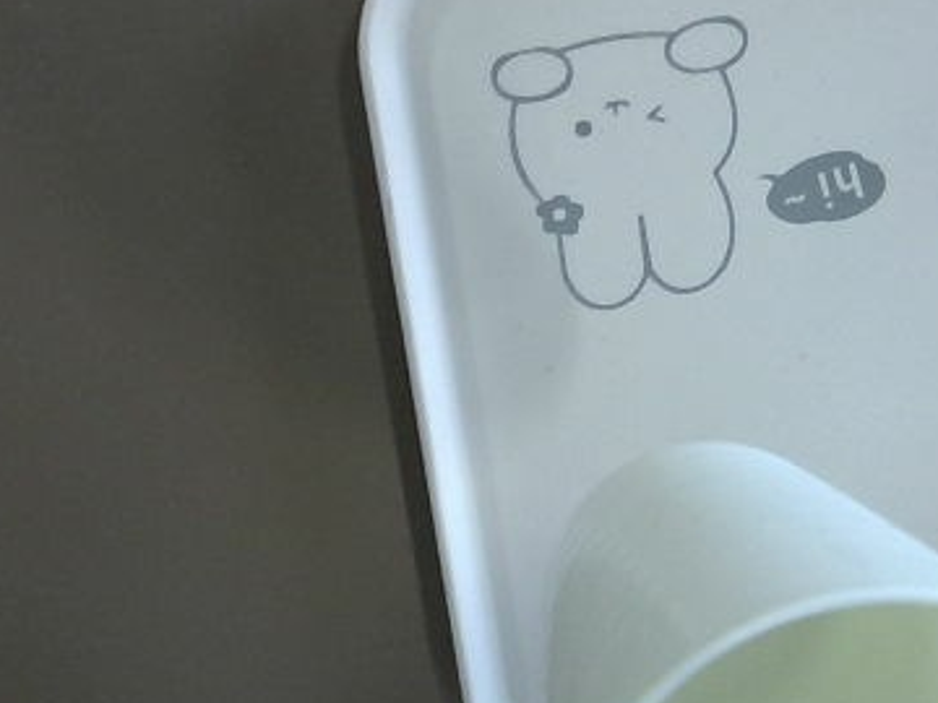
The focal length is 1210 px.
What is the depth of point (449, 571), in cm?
28.4
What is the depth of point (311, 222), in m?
0.280
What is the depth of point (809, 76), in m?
0.283
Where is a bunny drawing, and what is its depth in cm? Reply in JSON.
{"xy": [621, 165], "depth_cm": 28.3}
